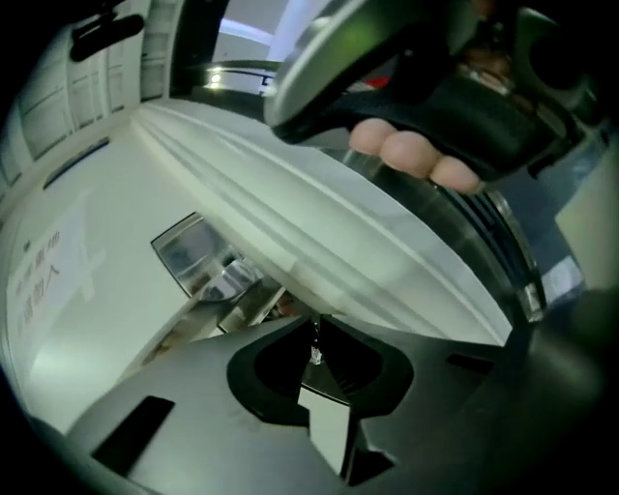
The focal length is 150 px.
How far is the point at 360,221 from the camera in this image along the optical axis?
17.3cm

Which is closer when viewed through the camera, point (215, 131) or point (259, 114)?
point (215, 131)

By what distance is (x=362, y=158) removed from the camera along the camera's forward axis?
12.73 inches

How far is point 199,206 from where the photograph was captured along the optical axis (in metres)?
0.163

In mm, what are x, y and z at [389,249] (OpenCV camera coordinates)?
(95, 5, 167)

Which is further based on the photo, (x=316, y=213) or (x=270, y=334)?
(x=316, y=213)

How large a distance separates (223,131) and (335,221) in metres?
0.259

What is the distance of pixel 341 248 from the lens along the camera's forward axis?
0.155 meters

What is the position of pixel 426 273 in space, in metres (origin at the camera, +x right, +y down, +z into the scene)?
(0.155, 0.037, 0.168)

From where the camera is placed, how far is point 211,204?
0.157m

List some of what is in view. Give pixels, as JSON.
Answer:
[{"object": "key", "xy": [316, 355]}]

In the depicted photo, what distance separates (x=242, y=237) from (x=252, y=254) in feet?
0.083

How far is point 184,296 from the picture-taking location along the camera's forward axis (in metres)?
0.107

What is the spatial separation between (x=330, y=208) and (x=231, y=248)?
0.120 meters

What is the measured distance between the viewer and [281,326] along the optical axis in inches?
3.25

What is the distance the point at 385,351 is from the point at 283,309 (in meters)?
0.094

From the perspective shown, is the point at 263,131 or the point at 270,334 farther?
the point at 263,131

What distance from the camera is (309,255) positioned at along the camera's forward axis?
0.143m
